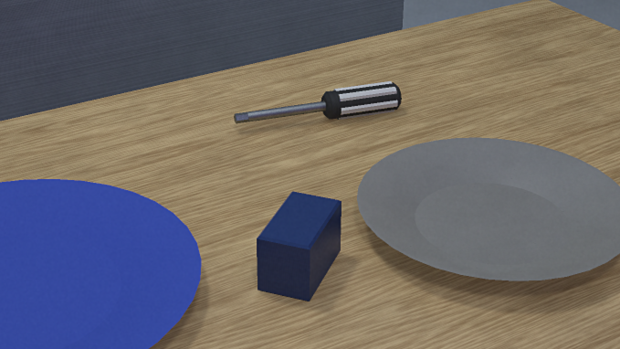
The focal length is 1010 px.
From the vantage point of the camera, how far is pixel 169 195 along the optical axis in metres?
0.708

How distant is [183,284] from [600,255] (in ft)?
0.826

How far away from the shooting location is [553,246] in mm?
648

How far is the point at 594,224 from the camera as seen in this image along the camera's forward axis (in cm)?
66.0

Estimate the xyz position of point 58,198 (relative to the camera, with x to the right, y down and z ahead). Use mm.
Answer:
(-168, 16, 678)

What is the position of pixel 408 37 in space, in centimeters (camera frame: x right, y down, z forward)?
(9.4, -13.1, 96.9)

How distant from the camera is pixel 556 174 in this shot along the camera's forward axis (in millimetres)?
712

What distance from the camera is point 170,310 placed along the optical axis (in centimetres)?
56.9

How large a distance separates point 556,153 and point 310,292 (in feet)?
0.762

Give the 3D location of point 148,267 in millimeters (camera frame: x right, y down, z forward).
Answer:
(-98, 56, 615)

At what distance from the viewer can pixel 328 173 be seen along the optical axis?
29.05 inches

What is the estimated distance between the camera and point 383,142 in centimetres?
77.9

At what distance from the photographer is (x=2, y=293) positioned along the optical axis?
601mm

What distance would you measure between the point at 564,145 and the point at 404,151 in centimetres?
13.7

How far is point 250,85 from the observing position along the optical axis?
34.26 inches
